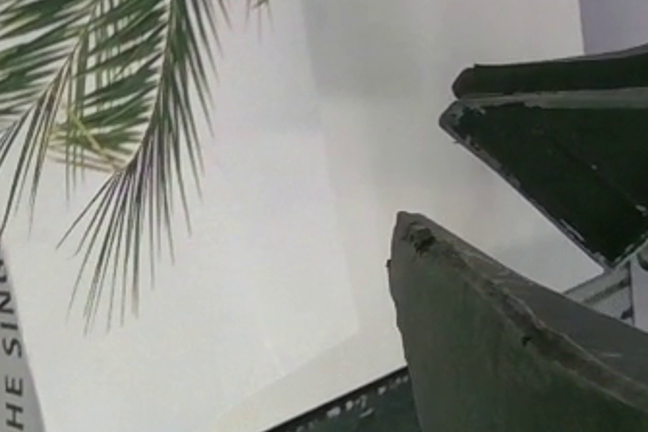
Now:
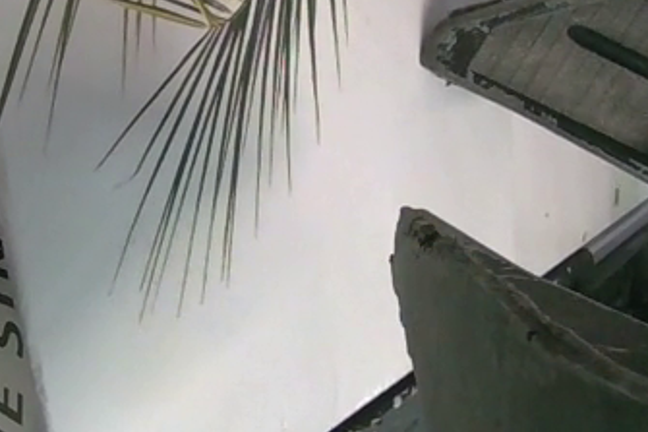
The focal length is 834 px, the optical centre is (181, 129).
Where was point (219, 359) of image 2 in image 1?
[102, 347]
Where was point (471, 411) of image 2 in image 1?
on the gripper
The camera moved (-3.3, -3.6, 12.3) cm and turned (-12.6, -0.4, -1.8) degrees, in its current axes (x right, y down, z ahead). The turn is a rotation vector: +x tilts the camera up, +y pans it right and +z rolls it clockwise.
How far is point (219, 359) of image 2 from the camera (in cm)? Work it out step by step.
Same point in image 1: (102, 347)
Lens distortion: small
Corrected for the turn = (102, 347) rotated by (12.6, 0.4, 1.8) degrees = (107, 156)
Disparity in y = 156 - 359 = -203 px
Pixels from centre = 156 - 129 = 27 px
Depth = (focal length · move down - pixels from centre · move ahead) / disparity = (834 · (-3.6) - 27 · 12.3) / (-203) = (-3002.4 - 332.1) / (-203) = -3334.5 / (-203) = 16.4 cm
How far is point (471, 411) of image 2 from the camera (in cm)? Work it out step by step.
Same point in image 1: it moves with the camera, so can't triangulate
Depth by eye ≈ 11.0 cm
